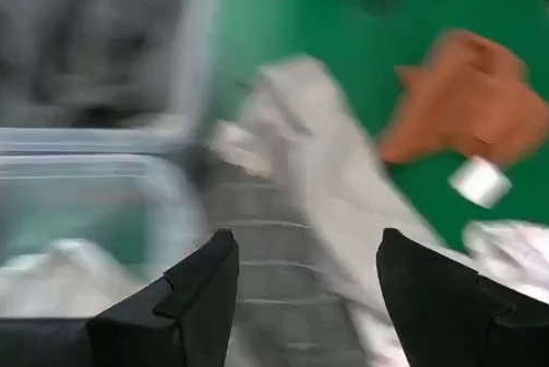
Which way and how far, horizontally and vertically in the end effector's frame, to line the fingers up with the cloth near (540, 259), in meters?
It's 0.248 meters right and 0.128 meters down in the gripper's frame.

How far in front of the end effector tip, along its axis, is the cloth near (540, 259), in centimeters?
Around 20.2 centimeters to go.

